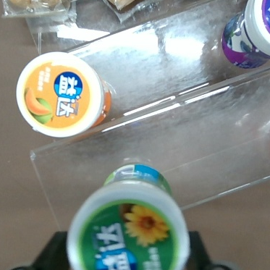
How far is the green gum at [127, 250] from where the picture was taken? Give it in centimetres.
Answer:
about 12 centimeters
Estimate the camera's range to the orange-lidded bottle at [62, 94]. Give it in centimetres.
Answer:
about 18 centimeters
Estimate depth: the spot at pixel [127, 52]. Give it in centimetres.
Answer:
about 30 centimeters
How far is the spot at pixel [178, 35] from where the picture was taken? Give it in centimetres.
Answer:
about 30 centimeters
